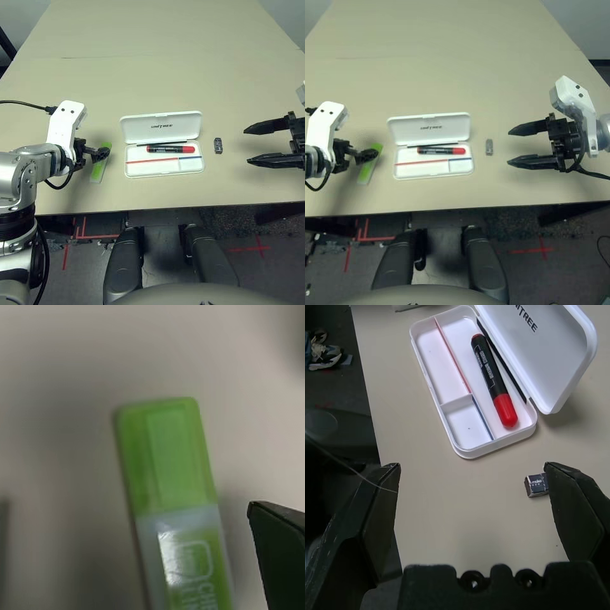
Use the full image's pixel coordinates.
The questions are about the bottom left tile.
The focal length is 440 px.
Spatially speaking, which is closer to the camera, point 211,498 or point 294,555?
point 294,555

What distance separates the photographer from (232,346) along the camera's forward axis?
152mm

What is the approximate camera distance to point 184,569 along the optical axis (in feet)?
0.442

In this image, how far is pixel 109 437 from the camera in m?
0.141

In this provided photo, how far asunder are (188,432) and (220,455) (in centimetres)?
1.3

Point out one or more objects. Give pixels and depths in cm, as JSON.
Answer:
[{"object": "highlighter", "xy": [182, 560], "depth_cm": 13.5}]

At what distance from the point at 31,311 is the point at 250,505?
0.092 meters

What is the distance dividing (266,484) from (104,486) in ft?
0.169

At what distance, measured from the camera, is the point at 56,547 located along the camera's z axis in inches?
5.26

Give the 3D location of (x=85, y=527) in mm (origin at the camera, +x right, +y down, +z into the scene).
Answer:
(-21, 22, 135)

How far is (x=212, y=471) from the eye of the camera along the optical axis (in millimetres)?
144

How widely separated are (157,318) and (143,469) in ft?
0.164

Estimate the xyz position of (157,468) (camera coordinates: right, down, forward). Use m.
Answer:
(0.001, 0.004, 0.139)

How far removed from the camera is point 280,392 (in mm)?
152

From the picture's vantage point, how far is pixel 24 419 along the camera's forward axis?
0.452 feet

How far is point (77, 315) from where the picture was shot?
0.146m

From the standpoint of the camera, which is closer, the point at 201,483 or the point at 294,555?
the point at 294,555
